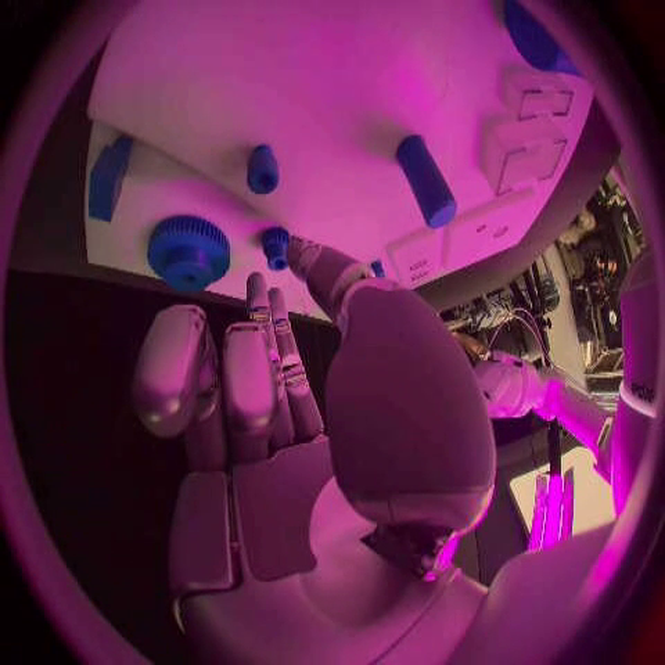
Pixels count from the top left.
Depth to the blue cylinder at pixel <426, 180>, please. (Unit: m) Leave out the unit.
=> 0.063
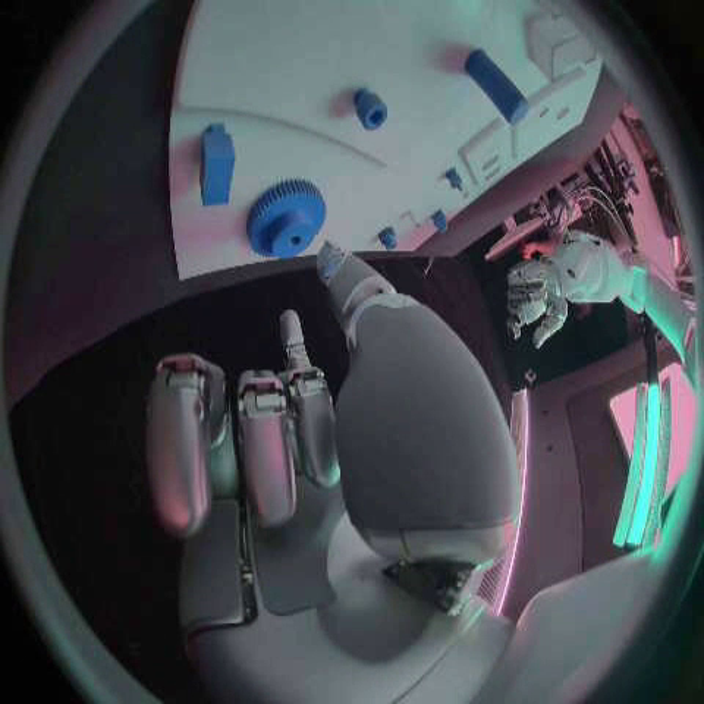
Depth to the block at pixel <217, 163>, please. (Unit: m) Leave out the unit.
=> 0.053
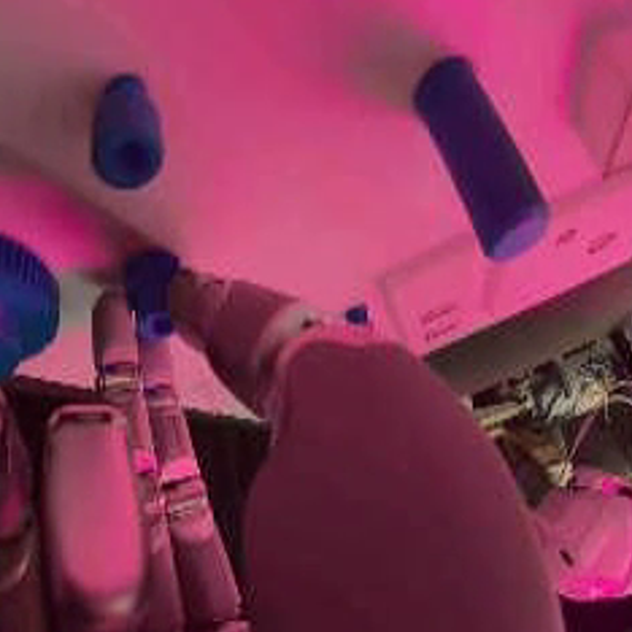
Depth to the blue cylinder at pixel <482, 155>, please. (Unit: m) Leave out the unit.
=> 0.071
